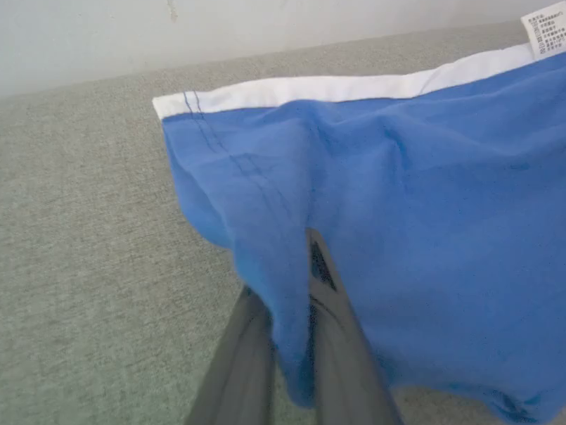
(1) How far into the scene is the pale wall at (69, 1), counting from the camera, in cm? Reply in plain English.
Solution: The camera is 26.9 cm from the pale wall at (69, 1).
(2) Depth estimate for point (50, 216), please. Give it in cm. Reply in plain English.
Solution: Roughly 15.7 cm.
(3) Which sits further from the lens, point (377, 5) or point (145, 267)? Reply in plain English.
Solution: I think point (377, 5).
(4) Point (99, 53) is how far from the camera, in cm? Reply in plain English.
Solution: 31.0 cm.
(5) Tell me if point (124, 161) is beyond 27 cm from the camera. (yes/no)
Solution: no
(6) depth from camera for point (432, 409)
Give it in cm. Reply in plain English.
Solution: Close to 11.5 cm.
